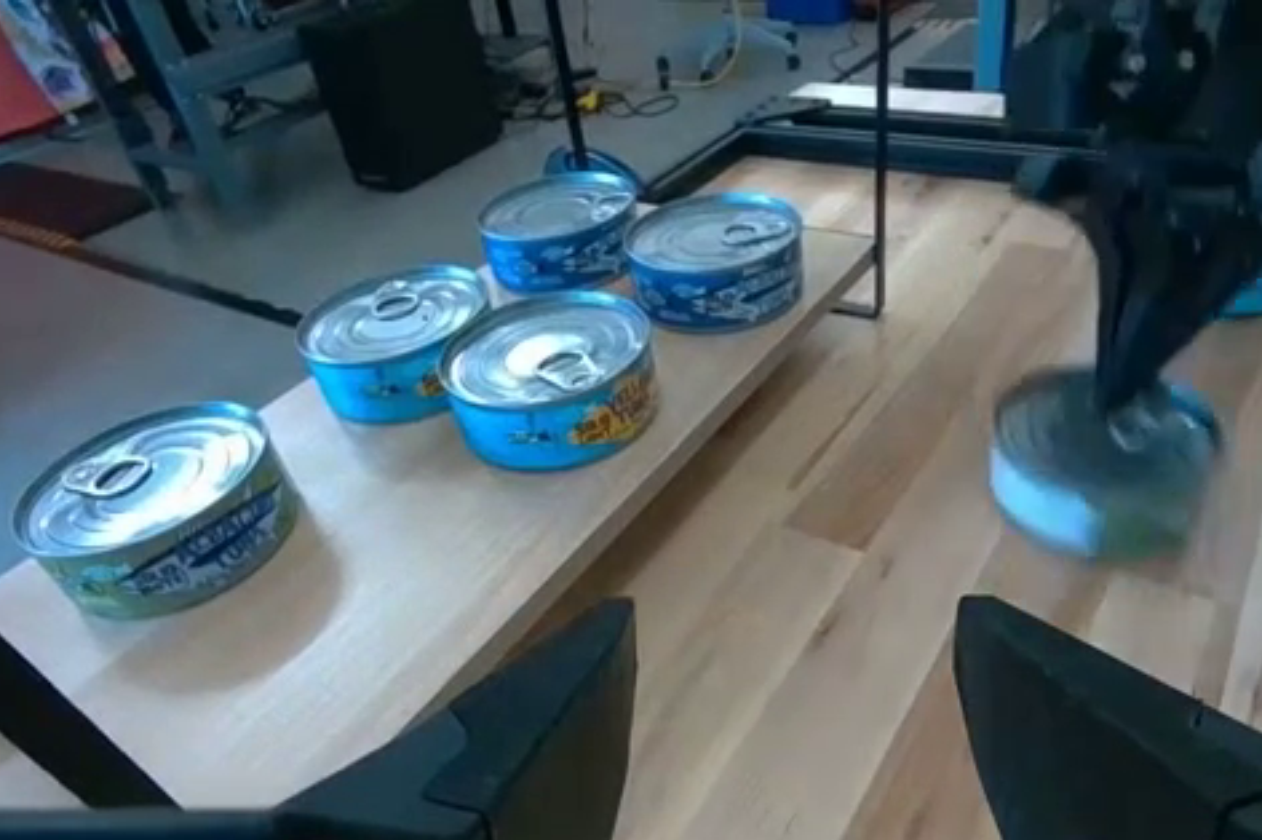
Jaw opening for the blue-label tin seen at [712, 244]? Report lengths in centimeters.
7.8 cm
the depth at the can seen at [153, 517]? Report lengths in centimeters.
28.8 cm
